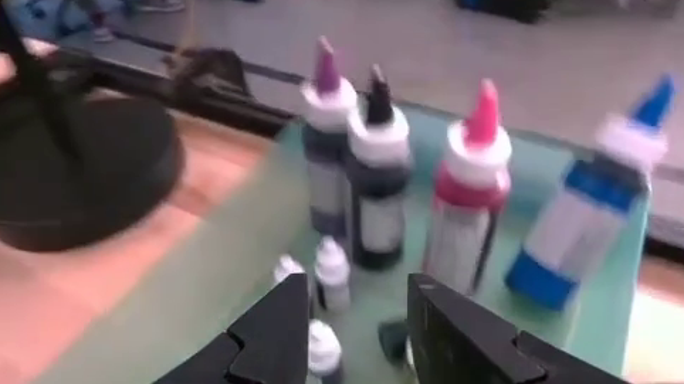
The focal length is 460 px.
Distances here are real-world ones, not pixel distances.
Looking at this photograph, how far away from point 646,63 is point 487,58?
2.102ft

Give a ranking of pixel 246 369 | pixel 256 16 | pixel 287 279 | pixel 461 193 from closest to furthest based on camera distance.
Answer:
pixel 246 369, pixel 287 279, pixel 461 193, pixel 256 16

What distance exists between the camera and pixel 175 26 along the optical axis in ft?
8.408

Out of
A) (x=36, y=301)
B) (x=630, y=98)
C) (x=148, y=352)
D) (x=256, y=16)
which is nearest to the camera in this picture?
(x=148, y=352)

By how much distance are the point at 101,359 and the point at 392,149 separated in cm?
19.2

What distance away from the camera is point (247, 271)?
10.98 inches

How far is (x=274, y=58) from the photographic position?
2.216m

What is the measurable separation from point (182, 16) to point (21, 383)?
109.26 inches

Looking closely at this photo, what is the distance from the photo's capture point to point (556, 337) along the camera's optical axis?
0.242m

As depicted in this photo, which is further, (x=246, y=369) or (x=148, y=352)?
(x=148, y=352)

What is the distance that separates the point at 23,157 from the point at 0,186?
0.031 meters

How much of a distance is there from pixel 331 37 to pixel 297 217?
2.197m

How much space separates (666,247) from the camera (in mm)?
268

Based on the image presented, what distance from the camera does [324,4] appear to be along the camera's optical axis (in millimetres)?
2648

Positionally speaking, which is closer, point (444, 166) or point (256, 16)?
point (444, 166)

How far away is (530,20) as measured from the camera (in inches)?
92.47

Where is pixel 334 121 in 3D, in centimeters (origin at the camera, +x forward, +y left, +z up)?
(23.6, 0.4, 3.6)

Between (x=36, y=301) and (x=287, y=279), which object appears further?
(x=36, y=301)

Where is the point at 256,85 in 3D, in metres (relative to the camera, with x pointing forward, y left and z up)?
(2.042, 0.383, 0.470)

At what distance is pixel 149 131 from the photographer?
349 millimetres

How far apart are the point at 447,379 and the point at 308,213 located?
0.777ft

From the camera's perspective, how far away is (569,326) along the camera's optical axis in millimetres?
247

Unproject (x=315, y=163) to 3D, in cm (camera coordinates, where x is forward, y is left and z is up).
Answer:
(25.4, 1.5, 1.5)
